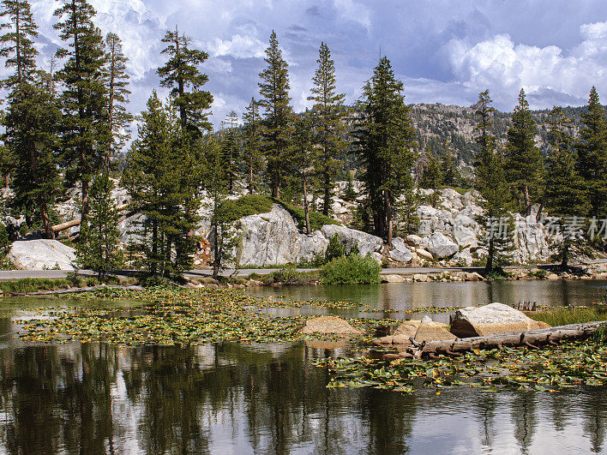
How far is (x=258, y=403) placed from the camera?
10.2m

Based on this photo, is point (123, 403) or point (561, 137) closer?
point (123, 403)

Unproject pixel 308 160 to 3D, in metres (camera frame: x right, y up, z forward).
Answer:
(0.51, 7.36, 52.35)

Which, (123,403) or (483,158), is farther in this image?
(483,158)

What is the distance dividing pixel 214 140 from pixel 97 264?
599 inches

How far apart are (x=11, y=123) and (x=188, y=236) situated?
23.3 metres

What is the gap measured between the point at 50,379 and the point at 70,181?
3478cm

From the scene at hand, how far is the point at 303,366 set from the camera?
1329cm

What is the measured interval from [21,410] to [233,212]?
32.3m

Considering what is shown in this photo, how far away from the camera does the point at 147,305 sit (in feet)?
85.4

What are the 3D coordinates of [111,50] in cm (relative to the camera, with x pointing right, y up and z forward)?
(-2489, 2304, 6165)

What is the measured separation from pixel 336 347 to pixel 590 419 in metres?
8.13

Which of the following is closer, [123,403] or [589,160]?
[123,403]

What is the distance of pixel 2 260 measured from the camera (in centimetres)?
3503

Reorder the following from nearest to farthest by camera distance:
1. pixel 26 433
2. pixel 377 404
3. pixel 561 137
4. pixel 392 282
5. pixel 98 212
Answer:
1. pixel 26 433
2. pixel 377 404
3. pixel 98 212
4. pixel 392 282
5. pixel 561 137

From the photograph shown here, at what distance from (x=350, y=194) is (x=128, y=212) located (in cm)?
3524

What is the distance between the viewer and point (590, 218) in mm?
62520

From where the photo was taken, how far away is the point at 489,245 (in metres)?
51.3

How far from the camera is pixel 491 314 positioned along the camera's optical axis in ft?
54.2

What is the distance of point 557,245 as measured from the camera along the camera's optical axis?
53094 millimetres

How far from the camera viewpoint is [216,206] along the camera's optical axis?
121 ft

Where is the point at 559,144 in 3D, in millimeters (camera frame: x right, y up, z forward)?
(33660, 10940, 62780)

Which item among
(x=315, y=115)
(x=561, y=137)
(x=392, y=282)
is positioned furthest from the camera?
(x=561, y=137)
